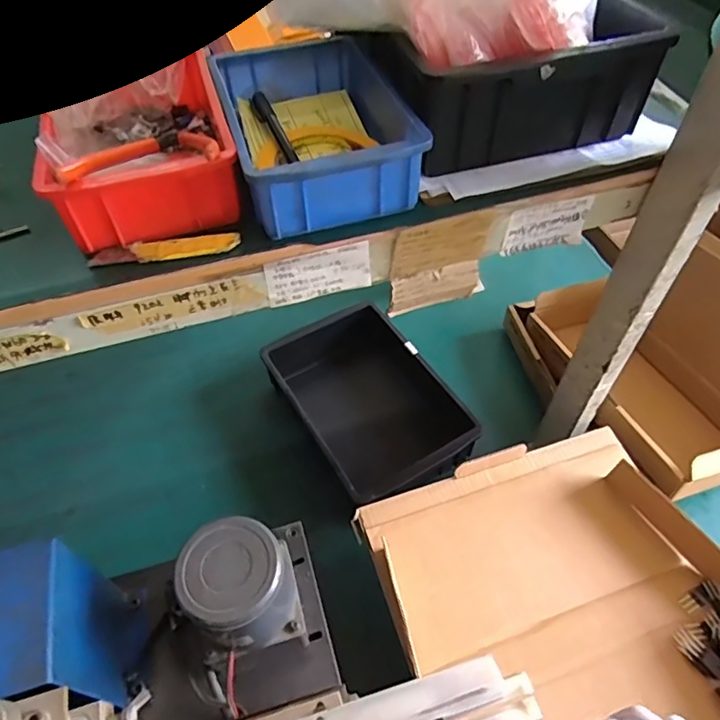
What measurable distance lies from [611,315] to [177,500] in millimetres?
603

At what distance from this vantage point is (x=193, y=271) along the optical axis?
15.63 inches

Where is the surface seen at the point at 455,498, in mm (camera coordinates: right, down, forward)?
(109, 158, 623)

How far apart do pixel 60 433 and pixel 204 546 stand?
1.860 ft

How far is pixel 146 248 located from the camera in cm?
39.7

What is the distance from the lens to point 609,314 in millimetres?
555

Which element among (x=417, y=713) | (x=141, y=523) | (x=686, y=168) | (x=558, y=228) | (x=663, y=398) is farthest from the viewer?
(x=663, y=398)

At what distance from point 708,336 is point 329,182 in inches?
25.04

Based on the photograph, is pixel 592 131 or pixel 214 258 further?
pixel 592 131

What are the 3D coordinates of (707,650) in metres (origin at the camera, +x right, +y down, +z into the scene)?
(0.329, 0.275, 0.517)

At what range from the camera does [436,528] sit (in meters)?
0.607

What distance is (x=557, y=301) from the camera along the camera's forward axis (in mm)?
832

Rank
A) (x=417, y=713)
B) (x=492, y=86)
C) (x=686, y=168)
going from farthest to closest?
(x=686, y=168) > (x=492, y=86) > (x=417, y=713)

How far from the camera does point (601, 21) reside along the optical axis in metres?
0.444

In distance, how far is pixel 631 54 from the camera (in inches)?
15.49

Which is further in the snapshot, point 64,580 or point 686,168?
point 686,168

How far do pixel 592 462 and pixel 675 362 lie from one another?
11.06 inches

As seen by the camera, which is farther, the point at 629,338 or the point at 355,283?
the point at 629,338

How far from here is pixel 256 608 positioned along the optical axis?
37.4 centimetres

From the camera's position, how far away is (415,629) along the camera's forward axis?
0.549 meters

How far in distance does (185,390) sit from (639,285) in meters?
0.672

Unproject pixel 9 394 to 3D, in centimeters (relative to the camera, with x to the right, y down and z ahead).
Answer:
(-56.6, 5.6, 88.2)

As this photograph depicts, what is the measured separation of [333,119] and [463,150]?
0.135 m
